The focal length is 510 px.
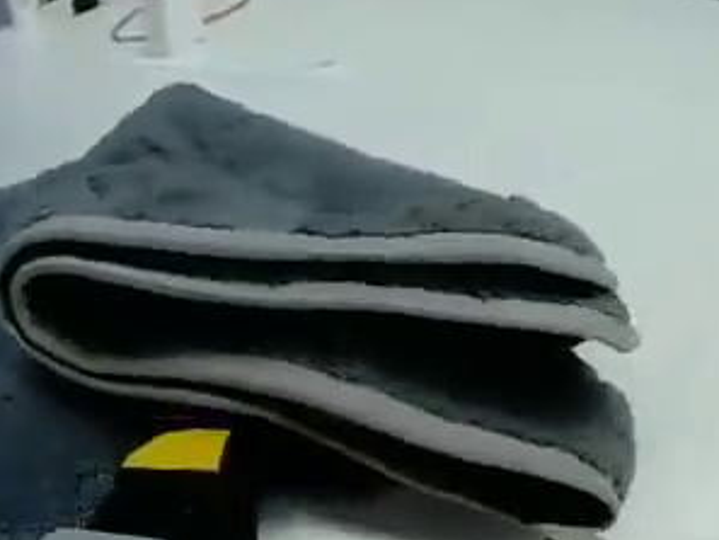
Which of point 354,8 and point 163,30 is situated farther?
point 354,8

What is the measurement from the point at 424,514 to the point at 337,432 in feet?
0.14

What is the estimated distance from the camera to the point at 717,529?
12.5 centimetres

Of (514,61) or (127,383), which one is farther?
(514,61)

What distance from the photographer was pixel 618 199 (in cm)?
27.8

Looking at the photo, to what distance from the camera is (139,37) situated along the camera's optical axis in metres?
0.45

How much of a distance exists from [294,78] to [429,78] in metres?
0.11

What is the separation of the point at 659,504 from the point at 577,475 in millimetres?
64

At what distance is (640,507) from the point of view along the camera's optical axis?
13.7 cm

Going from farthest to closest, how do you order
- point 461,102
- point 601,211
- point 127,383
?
point 461,102 → point 601,211 → point 127,383

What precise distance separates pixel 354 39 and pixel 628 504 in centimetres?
45.3

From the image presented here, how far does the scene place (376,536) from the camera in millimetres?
138

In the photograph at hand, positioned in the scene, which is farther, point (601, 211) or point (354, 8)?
point (354, 8)

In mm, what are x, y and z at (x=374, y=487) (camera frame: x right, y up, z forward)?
(1, -67, 149)

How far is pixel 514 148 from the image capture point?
12.47 inches

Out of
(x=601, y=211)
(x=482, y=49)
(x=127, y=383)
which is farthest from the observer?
(x=482, y=49)

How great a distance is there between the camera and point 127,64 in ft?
1.30

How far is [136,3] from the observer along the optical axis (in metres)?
0.56

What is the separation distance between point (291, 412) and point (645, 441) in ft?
0.41

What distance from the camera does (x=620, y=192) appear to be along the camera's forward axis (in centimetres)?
28.4

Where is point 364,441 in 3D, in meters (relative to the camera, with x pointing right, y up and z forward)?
(-0.001, -0.043, 0.124)

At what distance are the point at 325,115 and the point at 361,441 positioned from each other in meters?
0.26

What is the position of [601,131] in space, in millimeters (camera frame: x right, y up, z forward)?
(182, 105, 348)
